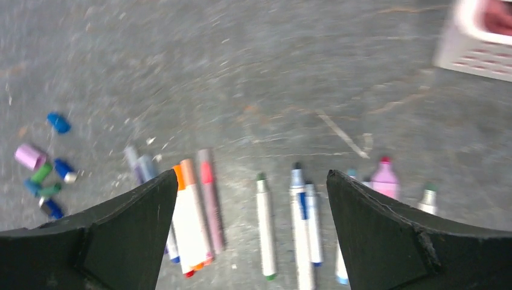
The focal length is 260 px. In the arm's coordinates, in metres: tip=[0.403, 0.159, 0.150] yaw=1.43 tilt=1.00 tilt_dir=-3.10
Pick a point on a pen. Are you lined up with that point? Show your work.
Pen: at (203, 154)
Going straight down, the gripper lands at: (286, 171)
Offset right in the image ≈ -0.098 m
Offset up in the image ≈ 0.020 m
Image right, in the arm's axes = (cos(yaw), sin(yaw)) = (cos(1.43), sin(1.43)) = (0.140, 0.990)
Image up, in the arm's axes = (-sin(yaw), cos(yaw)) = (-0.990, 0.140)
Move = offset right · image right + offset up · image up = -0.098 · (0.140, 0.990) + 0.020 · (-0.990, 0.140) = (-0.034, -0.094) m
New position = tip + move = (0.403, 0.159) + (-0.034, -0.094) = (0.369, 0.065) m
Length of the move = √((-0.034)² + (-0.094)²) = 0.100 m
Lined up (within 0.02 m)? 0.100 ≥ 0.02, so no
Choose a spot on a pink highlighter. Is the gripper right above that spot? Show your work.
Pink highlighter: at (384, 179)
Going straight down, the gripper lands at: (286, 171)
Offset right in the image ≈ 0.096 m
Offset up in the image ≈ -0.006 m
Image right, in the arm's axes = (cos(yaw), sin(yaw)) = (cos(1.43), sin(1.43)) = (0.140, 0.990)
Image up, in the arm's axes = (-sin(yaw), cos(yaw)) = (-0.990, 0.140)
Move = offset right · image right + offset up · image up = 0.096 · (0.140, 0.990) + (-0.006) · (-0.990, 0.140) = (0.019, 0.094) m
New position = tip + move = (0.403, 0.159) + (0.019, 0.094) = (0.422, 0.253) m
Length of the move = √(0.019² + 0.094²) = 0.096 m
Lined up (within 0.02 m)? 0.096 ≥ 0.02, so no
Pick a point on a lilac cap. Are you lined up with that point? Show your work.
Lilac cap: at (29, 156)
Going straight down, the gripper lands at: (286, 171)
Offset right in the image ≈ -0.363 m
Offset up in the image ≈ 0.019 m
Image right, in the arm's axes = (cos(yaw), sin(yaw)) = (cos(1.43), sin(1.43)) = (0.140, 0.990)
Image up, in the arm's axes = (-sin(yaw), cos(yaw)) = (-0.990, 0.140)
Move = offset right · image right + offset up · image up = -0.363 · (0.140, 0.990) + 0.019 · (-0.990, 0.140) = (-0.070, -0.357) m
New position = tip + move = (0.403, 0.159) + (-0.070, -0.357) = (0.333, -0.198) m
Length of the move = √((-0.070)² + (-0.357)²) = 0.364 m
Lined up (within 0.02 m)? 0.364 ≥ 0.02, so no
